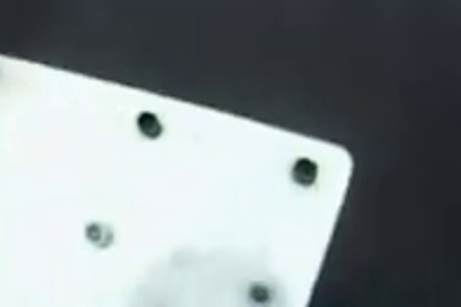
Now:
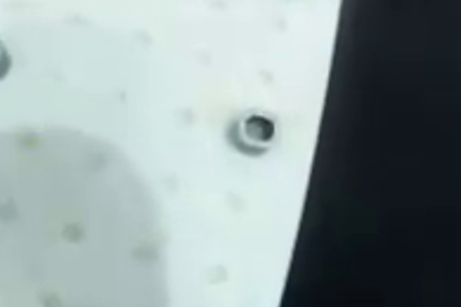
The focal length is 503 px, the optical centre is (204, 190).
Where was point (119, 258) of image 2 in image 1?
out of view
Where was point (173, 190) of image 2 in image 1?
out of view
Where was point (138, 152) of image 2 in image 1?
[186, 303]
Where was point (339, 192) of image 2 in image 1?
out of view
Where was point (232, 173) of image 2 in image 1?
out of view
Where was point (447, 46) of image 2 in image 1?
[434, 218]
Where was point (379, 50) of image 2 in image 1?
[371, 229]
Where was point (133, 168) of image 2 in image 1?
out of view
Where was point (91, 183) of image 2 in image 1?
out of view
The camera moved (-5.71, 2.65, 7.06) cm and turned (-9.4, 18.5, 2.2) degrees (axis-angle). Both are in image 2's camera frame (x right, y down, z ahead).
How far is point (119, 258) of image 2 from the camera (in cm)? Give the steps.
Match in image 1: out of view, so can't triangulate
Depth by eye ≈ 12.9 cm
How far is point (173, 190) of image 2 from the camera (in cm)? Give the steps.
Match in image 1: out of view, so can't triangulate
Depth by eye ≈ 13.5 cm
